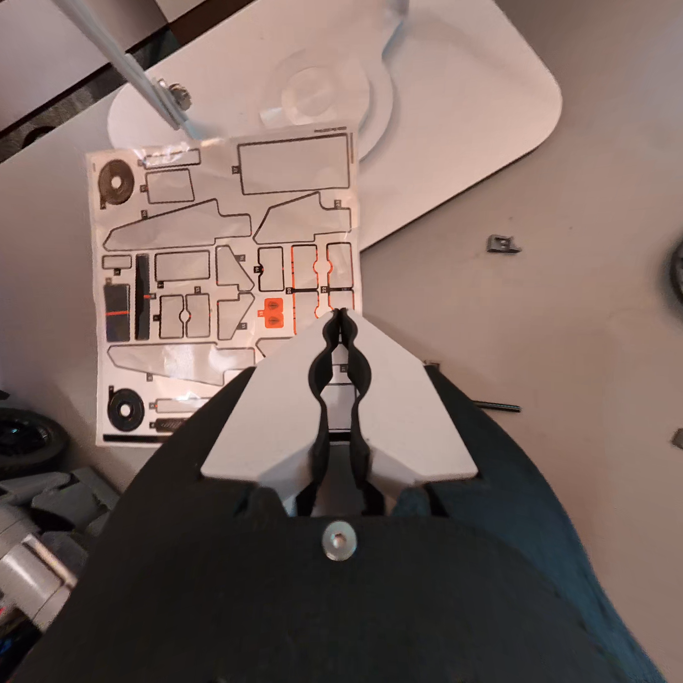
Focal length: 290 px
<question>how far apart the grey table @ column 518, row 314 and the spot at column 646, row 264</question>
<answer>It's about 6.5 centimetres.</answer>
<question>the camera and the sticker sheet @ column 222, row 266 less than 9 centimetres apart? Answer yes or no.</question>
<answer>no</answer>
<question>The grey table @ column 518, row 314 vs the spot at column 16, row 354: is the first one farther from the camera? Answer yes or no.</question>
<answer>no</answer>
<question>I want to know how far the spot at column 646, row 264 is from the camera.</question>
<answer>Around 14.1 centimetres.</answer>
